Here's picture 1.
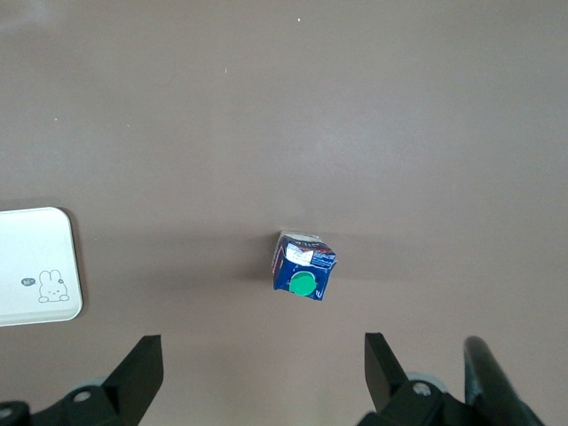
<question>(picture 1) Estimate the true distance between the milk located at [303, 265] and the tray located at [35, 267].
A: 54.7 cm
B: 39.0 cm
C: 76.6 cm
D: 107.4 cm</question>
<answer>A</answer>
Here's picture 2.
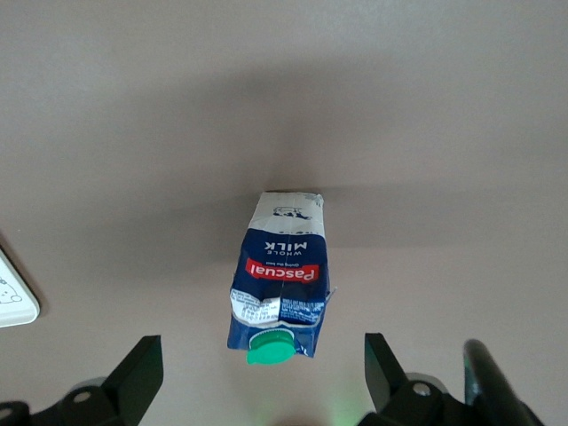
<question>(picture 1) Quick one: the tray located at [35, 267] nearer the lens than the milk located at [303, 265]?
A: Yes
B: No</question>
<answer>B</answer>
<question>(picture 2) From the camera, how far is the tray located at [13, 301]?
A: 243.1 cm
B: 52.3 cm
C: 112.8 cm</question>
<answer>B</answer>
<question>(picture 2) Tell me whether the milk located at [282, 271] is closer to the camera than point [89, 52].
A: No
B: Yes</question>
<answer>B</answer>
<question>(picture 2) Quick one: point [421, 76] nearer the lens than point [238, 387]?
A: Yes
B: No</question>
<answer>A</answer>
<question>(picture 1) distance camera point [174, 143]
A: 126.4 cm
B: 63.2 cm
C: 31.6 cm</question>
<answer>B</answer>
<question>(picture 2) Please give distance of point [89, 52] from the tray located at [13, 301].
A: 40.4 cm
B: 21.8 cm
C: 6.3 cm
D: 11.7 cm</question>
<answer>A</answer>
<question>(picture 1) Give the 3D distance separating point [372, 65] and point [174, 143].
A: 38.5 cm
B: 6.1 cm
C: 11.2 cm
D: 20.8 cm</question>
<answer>A</answer>
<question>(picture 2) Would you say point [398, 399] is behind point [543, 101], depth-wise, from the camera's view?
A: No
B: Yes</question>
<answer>A</answer>
